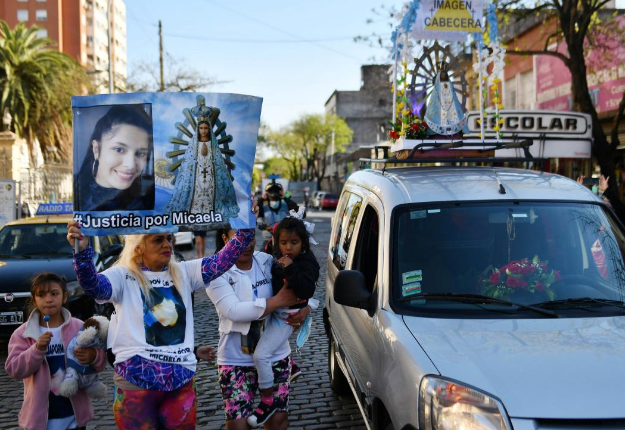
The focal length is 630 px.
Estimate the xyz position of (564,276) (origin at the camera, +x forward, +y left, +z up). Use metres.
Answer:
(3.66, -1.46, -0.36)

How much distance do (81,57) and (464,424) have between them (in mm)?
66813

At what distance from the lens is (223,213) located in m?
3.60

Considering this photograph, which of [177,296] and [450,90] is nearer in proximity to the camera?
[177,296]

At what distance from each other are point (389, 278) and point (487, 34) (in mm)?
6236

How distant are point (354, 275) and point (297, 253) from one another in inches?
16.9

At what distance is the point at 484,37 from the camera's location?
887cm

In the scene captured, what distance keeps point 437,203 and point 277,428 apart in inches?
66.8

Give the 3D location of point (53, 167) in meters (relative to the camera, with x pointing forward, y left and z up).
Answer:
(24.73, 10.15, 1.88)

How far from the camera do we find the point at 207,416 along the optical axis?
540cm

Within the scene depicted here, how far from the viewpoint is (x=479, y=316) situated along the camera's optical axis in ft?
11.0

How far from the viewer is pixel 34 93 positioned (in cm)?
2832

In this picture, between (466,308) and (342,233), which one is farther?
(342,233)

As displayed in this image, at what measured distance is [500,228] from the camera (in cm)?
387

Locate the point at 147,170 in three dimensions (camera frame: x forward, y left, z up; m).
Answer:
(3.47, 0.91, 0.25)

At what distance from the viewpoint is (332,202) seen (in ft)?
166

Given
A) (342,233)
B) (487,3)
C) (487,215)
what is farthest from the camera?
(487,3)

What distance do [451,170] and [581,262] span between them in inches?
47.3

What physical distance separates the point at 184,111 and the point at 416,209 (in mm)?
1537

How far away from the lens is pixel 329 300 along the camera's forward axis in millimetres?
5693

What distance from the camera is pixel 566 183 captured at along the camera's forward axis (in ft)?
13.9

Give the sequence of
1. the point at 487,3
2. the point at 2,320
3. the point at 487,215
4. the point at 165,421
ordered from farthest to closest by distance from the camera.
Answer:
the point at 487,3 → the point at 2,320 → the point at 487,215 → the point at 165,421

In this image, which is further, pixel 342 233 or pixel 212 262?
pixel 342 233
